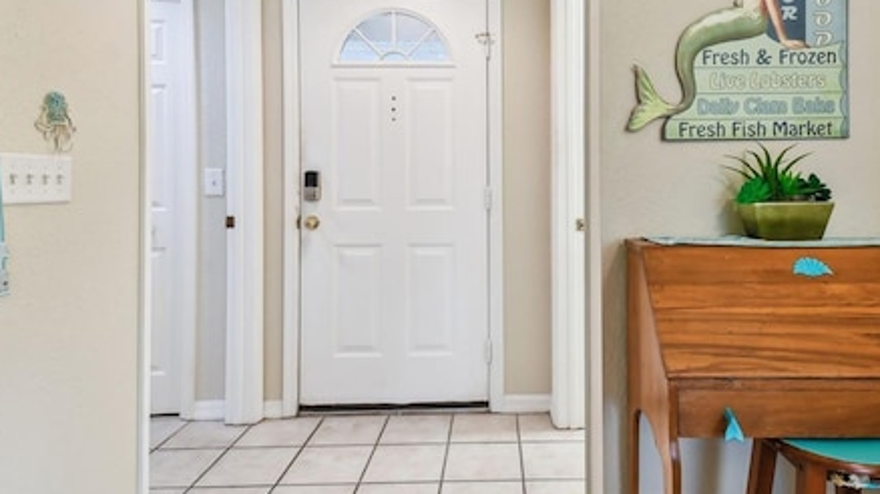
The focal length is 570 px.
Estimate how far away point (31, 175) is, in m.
1.403
